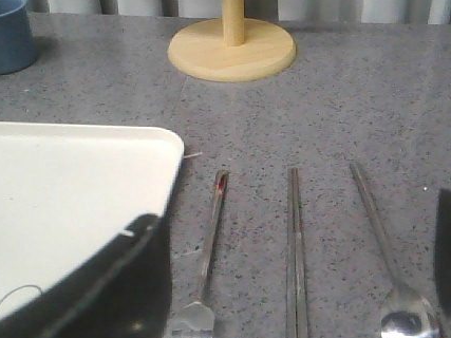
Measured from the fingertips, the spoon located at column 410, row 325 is 23 centimetres away.
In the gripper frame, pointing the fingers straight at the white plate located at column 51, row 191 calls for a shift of 19 centimetres to the left and 13 centimetres down.
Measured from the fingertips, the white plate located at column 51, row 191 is 35 centimetres away.
